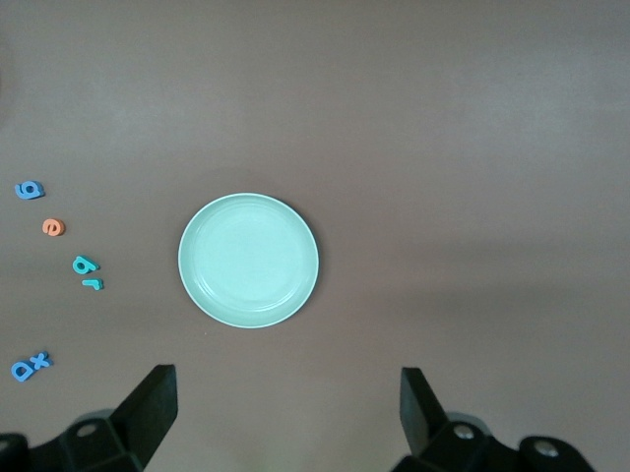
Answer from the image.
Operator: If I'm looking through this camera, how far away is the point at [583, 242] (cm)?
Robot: It's 55.6 cm away.
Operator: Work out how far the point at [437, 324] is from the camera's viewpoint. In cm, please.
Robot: 58.3 cm or so.
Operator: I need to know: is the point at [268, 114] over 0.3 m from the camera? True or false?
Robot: true
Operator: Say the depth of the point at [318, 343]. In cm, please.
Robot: Looks like 59.1 cm.
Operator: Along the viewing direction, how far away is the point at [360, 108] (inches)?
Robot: About 20.6 in.
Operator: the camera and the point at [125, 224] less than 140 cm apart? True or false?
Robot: true
